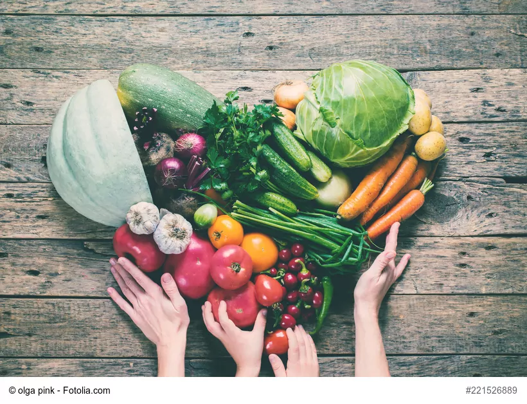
### What does the green chili pepper near column 324, row 303 measure lengthwise in m?
Approximately 0.10 metres

### Determine the physical width of the carrot near column 374, row 181. Report lengths in m.
Approximately 0.04 metres

### So how long's the carrot near column 374, row 181 in m?
Approximately 0.19 metres

### Depth to the carrot near column 374, row 181, please. Report lengths in m.
Approximately 0.87 metres

